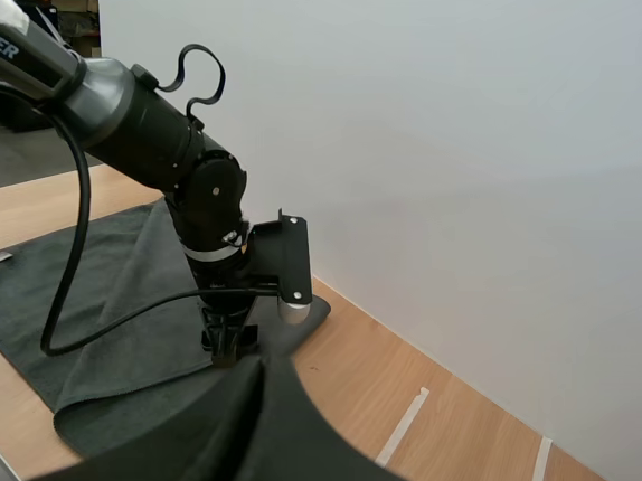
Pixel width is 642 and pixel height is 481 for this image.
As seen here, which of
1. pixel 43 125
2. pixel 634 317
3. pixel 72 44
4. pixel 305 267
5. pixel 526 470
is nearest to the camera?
pixel 305 267

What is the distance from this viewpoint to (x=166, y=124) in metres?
0.314

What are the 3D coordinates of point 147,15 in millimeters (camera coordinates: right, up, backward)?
(-281, 364, -704)

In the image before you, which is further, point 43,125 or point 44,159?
point 43,125

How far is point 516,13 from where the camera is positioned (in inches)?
16.79

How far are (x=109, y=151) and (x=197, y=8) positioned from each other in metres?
0.444

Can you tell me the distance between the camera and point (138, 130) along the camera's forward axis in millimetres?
299

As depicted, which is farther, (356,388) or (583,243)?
(356,388)

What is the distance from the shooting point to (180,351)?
50.6 cm

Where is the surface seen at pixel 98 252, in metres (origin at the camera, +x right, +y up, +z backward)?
(-0.310, -0.016, -0.599)

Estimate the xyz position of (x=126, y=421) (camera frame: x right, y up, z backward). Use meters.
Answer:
(-0.194, -0.181, -0.423)

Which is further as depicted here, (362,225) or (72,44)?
(72,44)

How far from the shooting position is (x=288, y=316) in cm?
38.1

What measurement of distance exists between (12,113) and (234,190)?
84.96 inches

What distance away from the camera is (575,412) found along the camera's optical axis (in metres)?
0.534

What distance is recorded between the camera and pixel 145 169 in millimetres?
319

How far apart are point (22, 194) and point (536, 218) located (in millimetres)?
716

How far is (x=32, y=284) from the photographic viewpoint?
1.716ft

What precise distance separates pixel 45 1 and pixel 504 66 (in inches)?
90.01

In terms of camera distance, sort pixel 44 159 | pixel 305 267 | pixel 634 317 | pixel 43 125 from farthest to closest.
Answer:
pixel 43 125, pixel 44 159, pixel 634 317, pixel 305 267

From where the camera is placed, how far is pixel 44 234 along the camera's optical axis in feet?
1.969

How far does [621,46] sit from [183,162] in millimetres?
395

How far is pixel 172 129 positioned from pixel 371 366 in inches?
16.01
